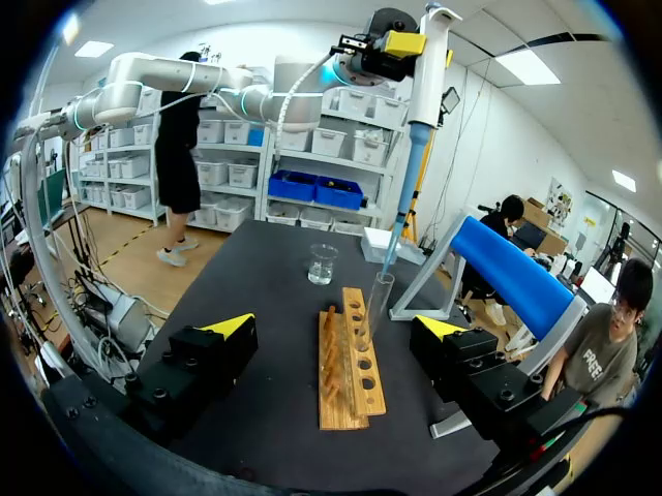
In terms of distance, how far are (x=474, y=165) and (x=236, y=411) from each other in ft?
10.312

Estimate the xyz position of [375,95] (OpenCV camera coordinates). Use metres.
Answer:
(0.353, -1.270, 1.562)

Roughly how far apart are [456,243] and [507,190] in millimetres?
3261

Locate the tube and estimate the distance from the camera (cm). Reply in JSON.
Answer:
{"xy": [377, 300], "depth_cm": 23.5}

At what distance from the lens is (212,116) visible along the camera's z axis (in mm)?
1878

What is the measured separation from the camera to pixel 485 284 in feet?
4.812

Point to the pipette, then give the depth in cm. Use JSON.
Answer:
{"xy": [415, 133], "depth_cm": 15.2}

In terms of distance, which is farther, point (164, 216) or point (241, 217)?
point (164, 216)

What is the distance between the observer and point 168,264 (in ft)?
4.863

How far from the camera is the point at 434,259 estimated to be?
15.63 inches

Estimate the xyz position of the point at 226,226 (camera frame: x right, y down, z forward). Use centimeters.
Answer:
(-109.6, -15.4, 200.1)

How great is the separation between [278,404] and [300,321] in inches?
7.21

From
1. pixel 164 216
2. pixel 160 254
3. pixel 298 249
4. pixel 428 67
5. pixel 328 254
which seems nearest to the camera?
pixel 428 67

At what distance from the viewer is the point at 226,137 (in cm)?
170.4

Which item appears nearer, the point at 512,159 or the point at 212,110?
the point at 212,110

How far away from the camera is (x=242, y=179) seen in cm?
191.0

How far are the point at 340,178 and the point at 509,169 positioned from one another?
252.5cm

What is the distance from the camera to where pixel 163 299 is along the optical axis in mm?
1155

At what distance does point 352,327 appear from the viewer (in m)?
0.312
